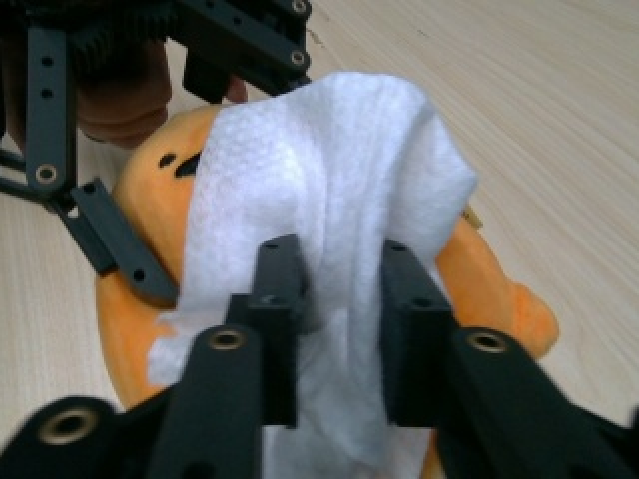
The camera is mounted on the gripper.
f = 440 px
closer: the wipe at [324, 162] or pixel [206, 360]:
Pixel [206, 360].
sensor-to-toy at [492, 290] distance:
4.3 inches.
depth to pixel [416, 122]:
4.0 inches.
